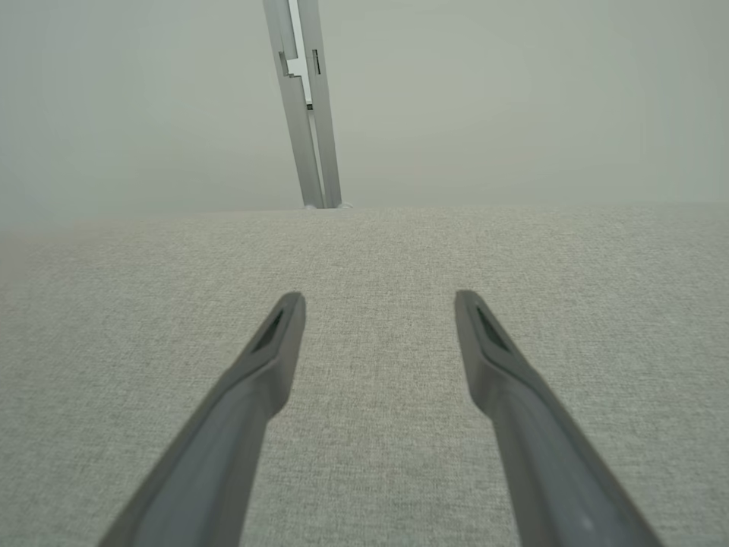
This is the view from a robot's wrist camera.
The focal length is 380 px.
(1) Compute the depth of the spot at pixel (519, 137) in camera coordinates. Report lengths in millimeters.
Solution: It's about 612 mm away.
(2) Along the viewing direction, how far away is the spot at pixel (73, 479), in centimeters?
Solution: 17.1 cm.
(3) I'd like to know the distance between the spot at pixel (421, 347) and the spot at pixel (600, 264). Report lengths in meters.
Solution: Somewhere around 0.159 m.
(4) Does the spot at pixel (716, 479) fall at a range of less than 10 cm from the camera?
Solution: No.
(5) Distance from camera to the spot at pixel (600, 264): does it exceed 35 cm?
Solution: No.
